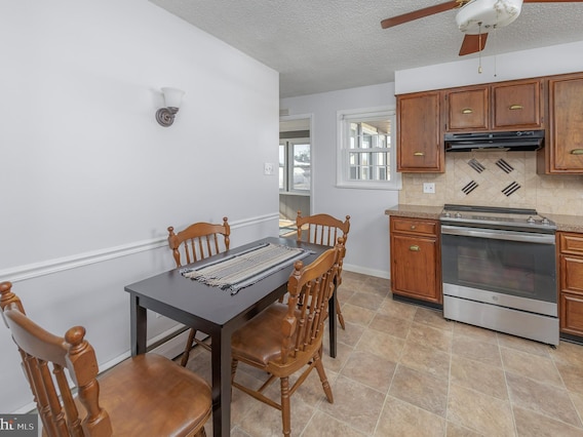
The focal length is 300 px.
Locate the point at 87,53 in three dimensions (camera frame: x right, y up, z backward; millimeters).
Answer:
(-1154, 934, -1703)

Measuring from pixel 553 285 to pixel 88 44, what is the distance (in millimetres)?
3590

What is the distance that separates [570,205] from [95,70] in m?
3.92

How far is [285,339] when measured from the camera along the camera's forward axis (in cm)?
132

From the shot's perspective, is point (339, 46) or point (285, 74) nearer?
point (339, 46)

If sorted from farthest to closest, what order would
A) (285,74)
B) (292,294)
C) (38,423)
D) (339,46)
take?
(285,74)
(339,46)
(38,423)
(292,294)

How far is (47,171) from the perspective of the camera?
1.58 metres

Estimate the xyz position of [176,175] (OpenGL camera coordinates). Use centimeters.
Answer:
(-86, 32, -222)

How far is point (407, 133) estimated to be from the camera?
3131 millimetres

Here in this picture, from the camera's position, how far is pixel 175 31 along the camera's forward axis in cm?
215

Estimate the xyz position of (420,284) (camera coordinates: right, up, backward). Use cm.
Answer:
(128, -66, -293)

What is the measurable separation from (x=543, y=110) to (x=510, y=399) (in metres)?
2.34

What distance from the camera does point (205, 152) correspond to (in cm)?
245

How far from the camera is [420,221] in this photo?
2880 millimetres

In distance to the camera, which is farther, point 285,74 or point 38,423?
point 285,74

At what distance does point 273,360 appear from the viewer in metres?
1.44

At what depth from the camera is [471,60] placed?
2.89 m

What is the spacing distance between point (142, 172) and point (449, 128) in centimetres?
279

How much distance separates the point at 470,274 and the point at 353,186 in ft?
5.80

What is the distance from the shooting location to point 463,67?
2.92 metres

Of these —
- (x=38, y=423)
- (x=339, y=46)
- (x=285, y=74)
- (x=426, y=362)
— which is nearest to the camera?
(x=38, y=423)

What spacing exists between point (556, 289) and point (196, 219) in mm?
2898

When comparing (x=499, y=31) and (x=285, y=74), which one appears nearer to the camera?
(x=499, y=31)
